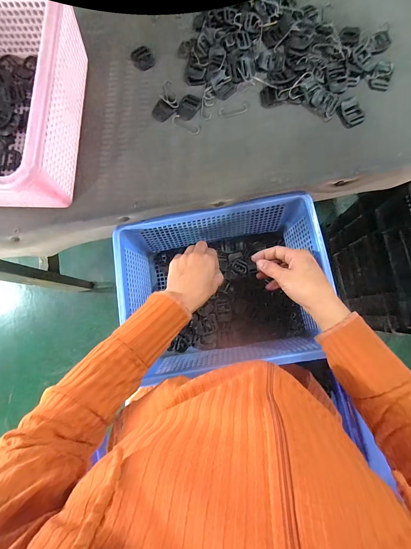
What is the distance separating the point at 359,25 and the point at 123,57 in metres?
0.365

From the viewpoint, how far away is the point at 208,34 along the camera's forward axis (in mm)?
409

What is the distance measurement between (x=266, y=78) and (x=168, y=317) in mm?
378

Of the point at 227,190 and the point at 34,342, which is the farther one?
the point at 34,342

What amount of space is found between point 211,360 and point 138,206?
247 mm

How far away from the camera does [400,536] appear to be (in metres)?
0.145

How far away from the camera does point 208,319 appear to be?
458 millimetres

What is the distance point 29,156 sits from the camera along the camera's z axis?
0.259 metres

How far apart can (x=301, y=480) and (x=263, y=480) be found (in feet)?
0.073

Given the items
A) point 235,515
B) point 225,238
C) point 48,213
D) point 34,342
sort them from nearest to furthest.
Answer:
1. point 235,515
2. point 48,213
3. point 225,238
4. point 34,342

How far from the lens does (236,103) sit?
1.309ft

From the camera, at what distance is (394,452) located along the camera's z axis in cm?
28.3

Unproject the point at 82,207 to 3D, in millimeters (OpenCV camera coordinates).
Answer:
(-180, -98, 389)

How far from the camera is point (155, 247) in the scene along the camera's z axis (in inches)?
18.87

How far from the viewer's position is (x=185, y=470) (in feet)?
0.548

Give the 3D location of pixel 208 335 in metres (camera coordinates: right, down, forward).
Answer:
(0.005, 0.104, 0.456)

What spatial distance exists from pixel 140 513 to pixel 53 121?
1.261 ft

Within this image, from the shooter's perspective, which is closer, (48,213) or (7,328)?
(48,213)

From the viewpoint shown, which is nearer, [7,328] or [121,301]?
[121,301]

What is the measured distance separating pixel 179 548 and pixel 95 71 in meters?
0.563

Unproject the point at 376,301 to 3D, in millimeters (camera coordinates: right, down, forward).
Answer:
(442, 70, 690)

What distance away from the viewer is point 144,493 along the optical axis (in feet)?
0.522

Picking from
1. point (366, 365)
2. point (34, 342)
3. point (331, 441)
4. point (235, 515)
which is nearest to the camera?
point (235, 515)
